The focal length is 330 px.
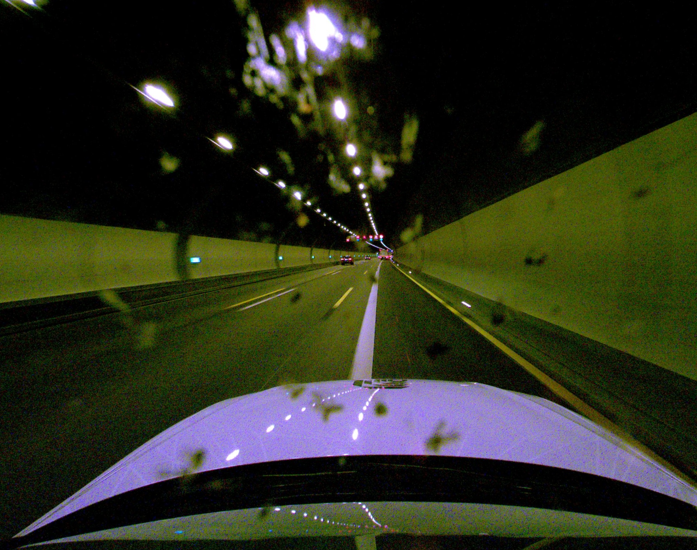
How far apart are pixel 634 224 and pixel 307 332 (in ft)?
19.1

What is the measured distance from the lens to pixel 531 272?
7.71 metres

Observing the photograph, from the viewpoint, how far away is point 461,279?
14199 millimetres

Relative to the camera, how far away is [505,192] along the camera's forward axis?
28.7 feet

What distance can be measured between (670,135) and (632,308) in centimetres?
231

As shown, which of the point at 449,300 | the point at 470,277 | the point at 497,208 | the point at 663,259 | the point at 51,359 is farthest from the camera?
the point at 470,277

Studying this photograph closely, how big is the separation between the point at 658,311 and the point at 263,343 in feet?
19.8

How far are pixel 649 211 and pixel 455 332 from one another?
11.9 feet

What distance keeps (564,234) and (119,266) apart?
19.4m

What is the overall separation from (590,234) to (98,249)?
19121 millimetres

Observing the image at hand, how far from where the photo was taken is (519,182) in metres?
7.76

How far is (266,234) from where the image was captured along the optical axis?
37.0 m

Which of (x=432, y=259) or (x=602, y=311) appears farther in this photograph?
(x=432, y=259)

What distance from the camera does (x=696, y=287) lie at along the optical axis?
11.7 ft

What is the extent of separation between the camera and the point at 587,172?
5.29 m

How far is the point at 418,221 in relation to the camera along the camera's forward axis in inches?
1026

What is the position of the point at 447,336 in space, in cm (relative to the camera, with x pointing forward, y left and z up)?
(619, -188, -112)

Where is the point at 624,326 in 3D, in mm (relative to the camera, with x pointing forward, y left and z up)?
(4577, -4043, -749)

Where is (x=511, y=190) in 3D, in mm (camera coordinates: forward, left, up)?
(8325, -4347, 2218)

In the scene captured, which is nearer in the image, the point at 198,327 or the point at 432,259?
the point at 198,327

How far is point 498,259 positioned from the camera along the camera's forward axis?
9953 millimetres

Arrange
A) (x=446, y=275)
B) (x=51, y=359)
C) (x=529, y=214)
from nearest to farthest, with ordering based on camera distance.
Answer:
(x=51, y=359) < (x=529, y=214) < (x=446, y=275)

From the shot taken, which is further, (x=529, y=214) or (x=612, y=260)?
(x=529, y=214)
